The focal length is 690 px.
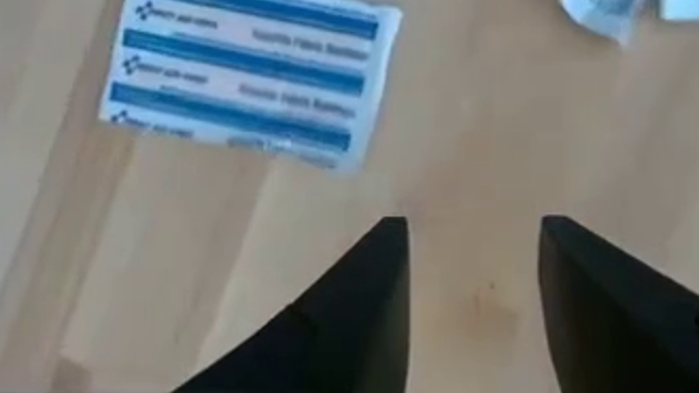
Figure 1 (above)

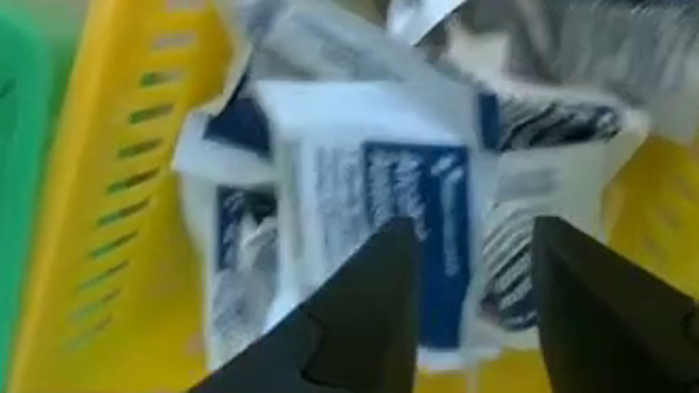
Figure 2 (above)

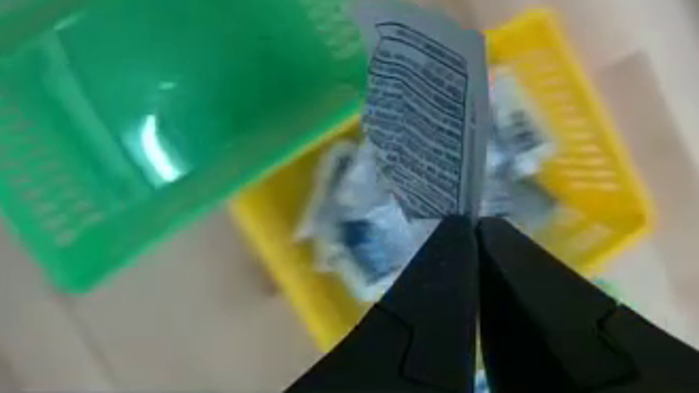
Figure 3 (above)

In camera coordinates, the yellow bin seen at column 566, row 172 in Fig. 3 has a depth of 33.5 cm.
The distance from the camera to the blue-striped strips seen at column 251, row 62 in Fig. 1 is 22.2 cm.
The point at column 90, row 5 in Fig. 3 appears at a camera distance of 30.5 cm.
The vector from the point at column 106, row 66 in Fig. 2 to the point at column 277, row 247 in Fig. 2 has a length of 4.8 cm.
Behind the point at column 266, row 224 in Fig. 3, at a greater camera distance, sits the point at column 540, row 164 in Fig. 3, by 4.9 cm.
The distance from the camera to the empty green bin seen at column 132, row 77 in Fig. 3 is 31.5 cm.
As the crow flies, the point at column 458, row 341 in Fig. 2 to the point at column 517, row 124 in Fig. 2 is 4.0 cm.
